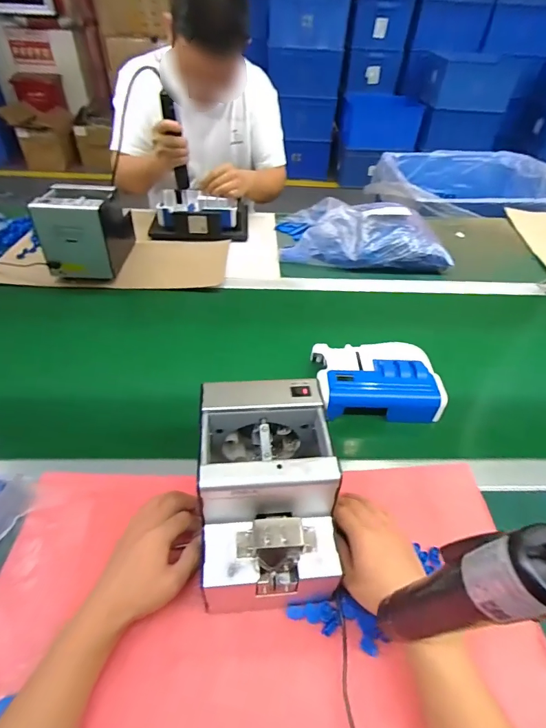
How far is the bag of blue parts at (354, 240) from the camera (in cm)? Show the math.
Endpoints: (276, 227), (441, 243)
Actual size ≈ 38.4 cm
Size in pixels = √((441 − 276)² + (243 − 227)²) = 166 px
Focal length ≈ 400 px
Depth = focal length × actual size ÷ size in pixels = 400 × 38.4 ÷ 166 = 92.5 cm
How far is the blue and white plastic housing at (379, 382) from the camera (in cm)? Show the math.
Endpoints: (318, 382), (443, 382)
Actual size ≈ 19.0 cm
Size in pixels = 443 − 318 = 125 px
Depth = focal length × actual size ÷ size in pixels = 400 × 19.0 ÷ 125 = 60.8 cm
